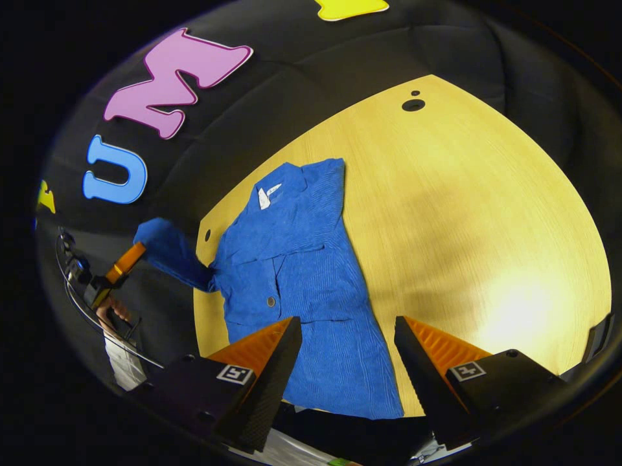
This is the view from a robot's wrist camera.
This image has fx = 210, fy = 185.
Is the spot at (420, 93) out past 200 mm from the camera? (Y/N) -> Y
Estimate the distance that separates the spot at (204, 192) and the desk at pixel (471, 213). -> roughly 816 mm
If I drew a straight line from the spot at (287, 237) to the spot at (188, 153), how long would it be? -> roughly 432 mm
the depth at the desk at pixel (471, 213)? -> roughly 213 mm
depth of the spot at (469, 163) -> roughly 229 mm
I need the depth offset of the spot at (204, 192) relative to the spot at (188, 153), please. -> roughly 219 mm
